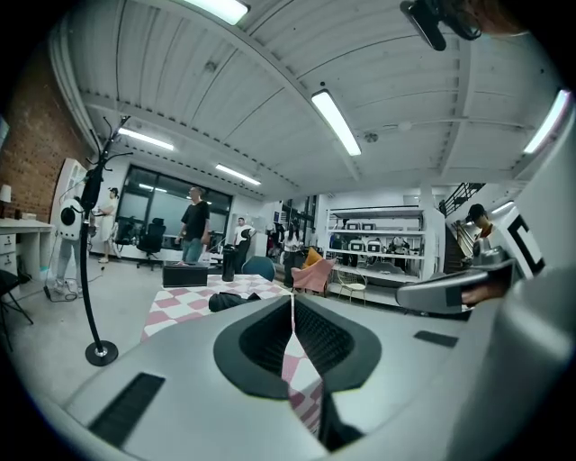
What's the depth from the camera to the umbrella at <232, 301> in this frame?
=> 39.5 cm.
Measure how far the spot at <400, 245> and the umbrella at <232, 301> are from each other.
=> 292.7 cm.
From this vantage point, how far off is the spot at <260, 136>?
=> 217.8 cm.
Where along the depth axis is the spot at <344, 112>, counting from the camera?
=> 144.6 cm.
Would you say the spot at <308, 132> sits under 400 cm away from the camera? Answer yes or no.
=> Yes.
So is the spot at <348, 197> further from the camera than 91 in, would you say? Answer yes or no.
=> Yes.
